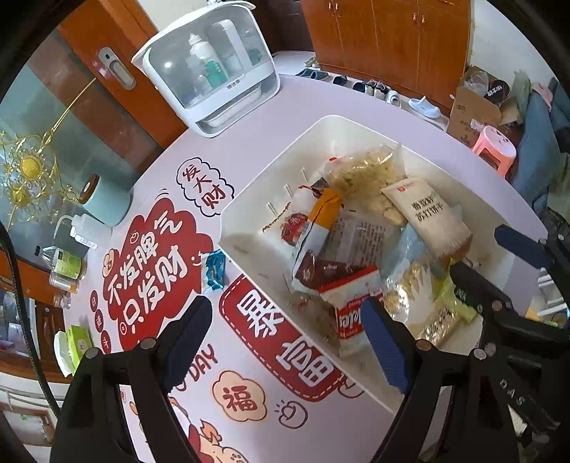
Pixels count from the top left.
**So how far away from us is the surface at (322,222) in this picture?
a: 0.120 m
b: 0.242 m**
b

**Estimate the depth separation of the surface at (254,306) relative to the surface at (310,336).
a: 0.028 m
b: 0.055 m
c: 0.109 m**
c

**How far is the surface at (429,116) from me, looking through this camera?
a: 0.598 m
b: 2.201 m
c: 1.147 m**
c

**What's the camera's distance to the surface at (258,83)?
a: 0.777 m
b: 0.411 m**
b

**Compute the depth of the surface at (376,115) in camera coordinates.
a: 1.431 m
b: 0.363 m
c: 0.183 m
d: 0.721 m**
b

**Next, the distance between the surface at (254,306) and the surface at (376,115).
a: 0.106 m
b: 0.421 m
c: 0.212 m
d: 0.054 m**
b

**What's the distance to the surface at (213,133) from the camera position?
a: 0.457 m
b: 0.229 m
c: 0.324 m
d: 0.162 m**
a

**Roughly how far is the surface at (310,336) from the surface at (213,133) in the actual scene?
a: 0.225 m
b: 0.477 m**
b

